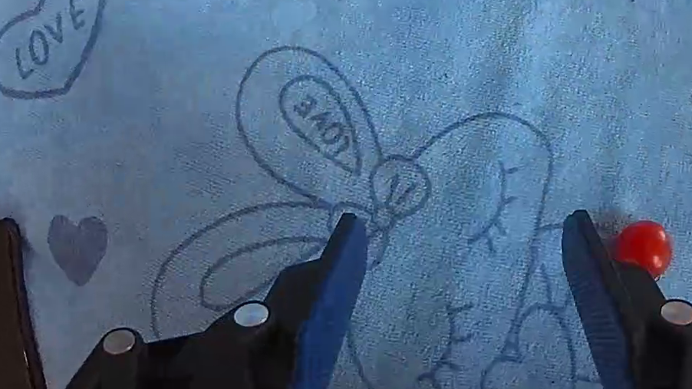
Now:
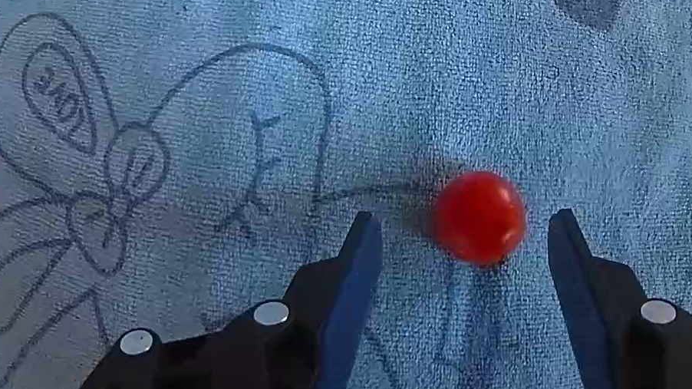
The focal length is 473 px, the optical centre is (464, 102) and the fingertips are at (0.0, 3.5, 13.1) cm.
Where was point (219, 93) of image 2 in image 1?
[475, 144]
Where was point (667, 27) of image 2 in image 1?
out of view
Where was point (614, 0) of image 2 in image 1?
out of view
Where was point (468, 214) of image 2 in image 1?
[639, 248]
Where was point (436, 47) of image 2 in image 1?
[621, 133]
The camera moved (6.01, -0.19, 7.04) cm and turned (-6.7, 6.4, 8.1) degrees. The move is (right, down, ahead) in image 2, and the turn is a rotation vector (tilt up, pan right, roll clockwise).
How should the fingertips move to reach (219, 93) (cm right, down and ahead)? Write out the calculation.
Match in image 1: (475, 144)
Lens distortion: too large to triangulate
Depth ≈ 13.6 cm
Right of the camera ≈ -7.8 cm
Down from the camera ≈ -0.3 cm
Offset = (right, down, depth) - fingertips = (-7.8, -0.3, 13.6) - (0.0, 3.5, 13.1) = (-7.8, -3.8, 0.5) cm
If I closed now, would that point be between the fingertips? no
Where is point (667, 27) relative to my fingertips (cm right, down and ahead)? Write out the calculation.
Match in image 1: out of view, so can't triangulate
Depth ≈ 18.3 cm
Right of the camera ≈ 8.5 cm
Down from the camera ≈ -3.1 cm
Offset = (right, down, depth) - fingertips = (8.5, -3.1, 18.3) - (0.0, 3.5, 13.1) = (8.5, -6.6, 5.2) cm
If I closed now, would that point be between the fingertips? no
